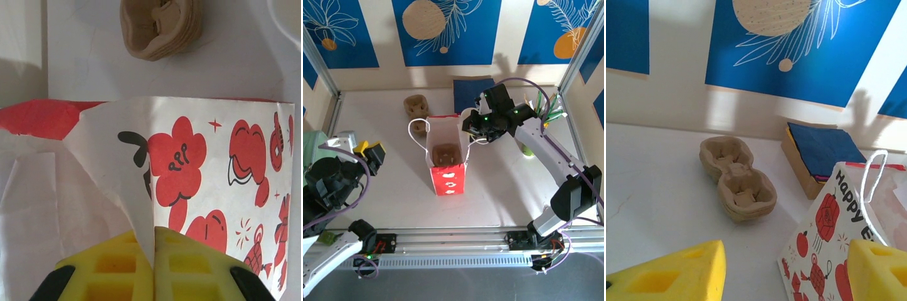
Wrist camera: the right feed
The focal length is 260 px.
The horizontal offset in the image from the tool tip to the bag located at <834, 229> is 2.3 inches right.
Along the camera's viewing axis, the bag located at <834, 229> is 11.9 inches out.
